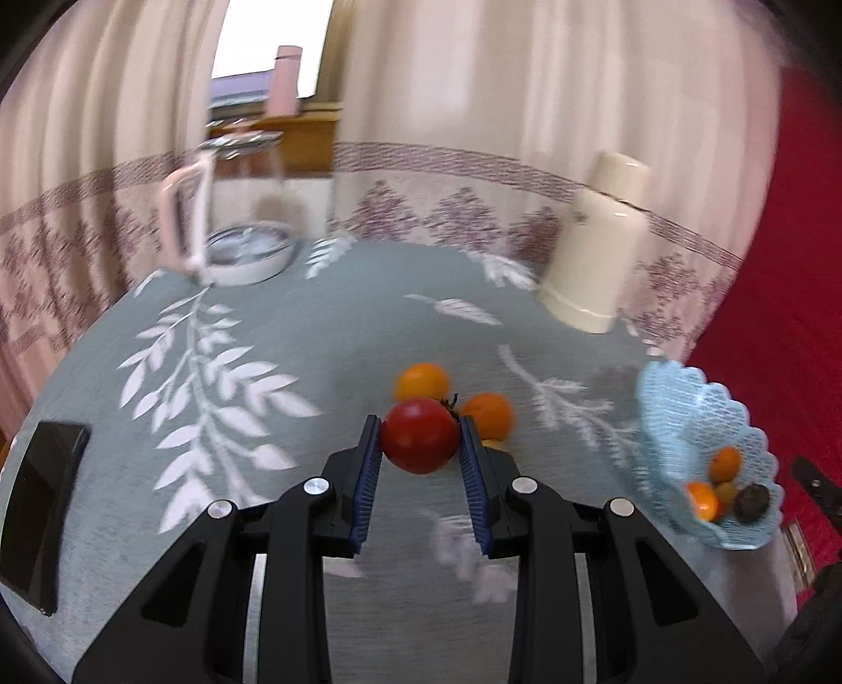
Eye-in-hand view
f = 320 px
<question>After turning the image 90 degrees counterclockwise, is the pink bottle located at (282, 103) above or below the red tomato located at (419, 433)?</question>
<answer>below</answer>
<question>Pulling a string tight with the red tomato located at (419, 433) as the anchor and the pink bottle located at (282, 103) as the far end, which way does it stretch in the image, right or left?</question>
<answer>left</answer>
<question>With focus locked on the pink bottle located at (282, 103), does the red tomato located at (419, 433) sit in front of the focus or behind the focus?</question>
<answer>in front of the focus</answer>
